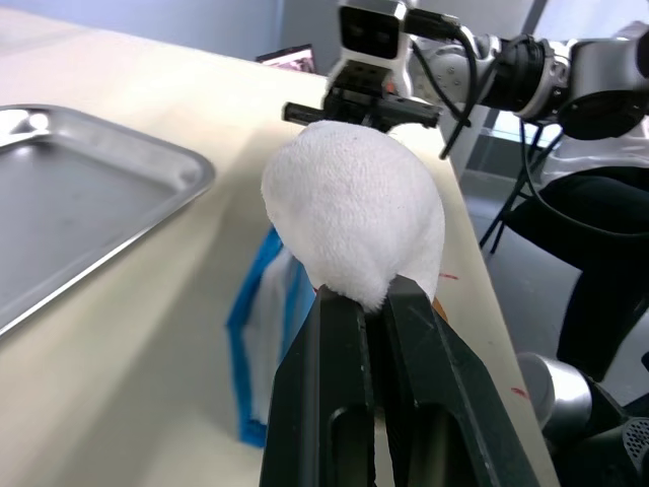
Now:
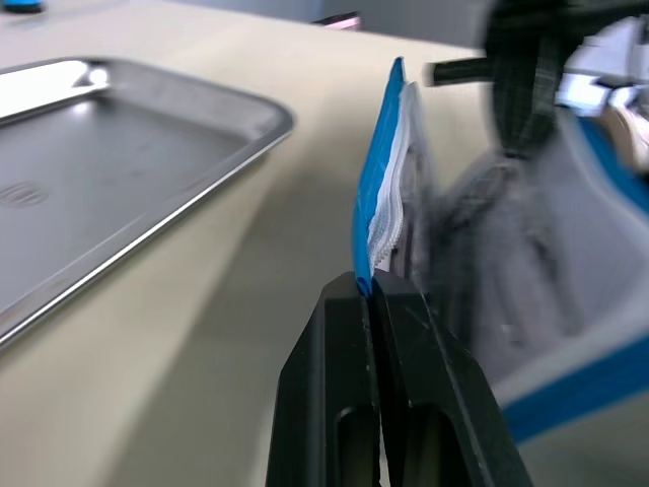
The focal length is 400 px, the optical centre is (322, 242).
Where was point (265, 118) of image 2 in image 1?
[192, 169]
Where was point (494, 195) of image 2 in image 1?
hidden
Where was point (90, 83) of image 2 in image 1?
[31, 129]
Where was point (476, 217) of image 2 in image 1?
hidden
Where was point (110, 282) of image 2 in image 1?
[42, 321]
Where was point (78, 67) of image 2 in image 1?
[19, 114]
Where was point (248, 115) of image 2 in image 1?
[178, 165]
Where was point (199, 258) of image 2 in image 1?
[121, 299]
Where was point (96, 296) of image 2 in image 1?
[29, 334]
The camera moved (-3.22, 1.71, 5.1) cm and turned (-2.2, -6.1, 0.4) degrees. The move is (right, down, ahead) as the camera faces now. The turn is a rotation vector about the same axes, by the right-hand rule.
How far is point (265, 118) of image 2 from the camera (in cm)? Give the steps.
In image 1: (192, 169)
Lens distortion: small
Corrected for the turn = (192, 169) rotated by (2.2, 6.1, -0.4) degrees = (236, 156)
Shift in y = 156 - 118 = 38 px
Pixels from centre = 156 - 242 = -86 px
Depth = (focal length * move down - pixels from centre * move ahead) / shift = (400 * 1.71 - (-86) * 5.1) / 38 = (684 - (-438.6)) / 38 = 1122.6 / 38 = 29.5 cm
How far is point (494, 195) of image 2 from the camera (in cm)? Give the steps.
In image 1: hidden, so can't triangulate
Depth ~ 18.8 cm
